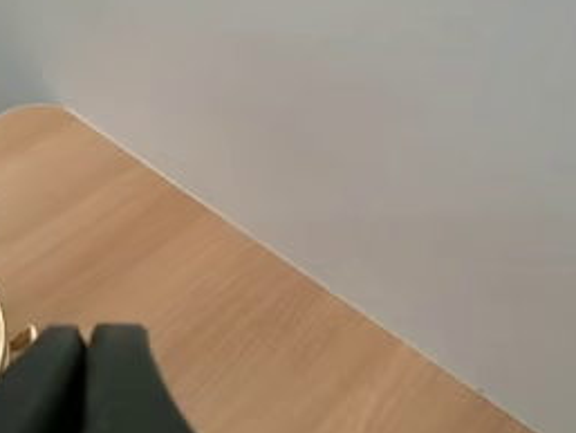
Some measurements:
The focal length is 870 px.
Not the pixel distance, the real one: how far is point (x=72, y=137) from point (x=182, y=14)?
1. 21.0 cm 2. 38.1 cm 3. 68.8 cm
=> 1.
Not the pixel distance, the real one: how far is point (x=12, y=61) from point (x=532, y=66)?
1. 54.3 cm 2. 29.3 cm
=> 1.
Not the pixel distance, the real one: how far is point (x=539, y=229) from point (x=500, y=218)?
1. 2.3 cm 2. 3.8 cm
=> 1.
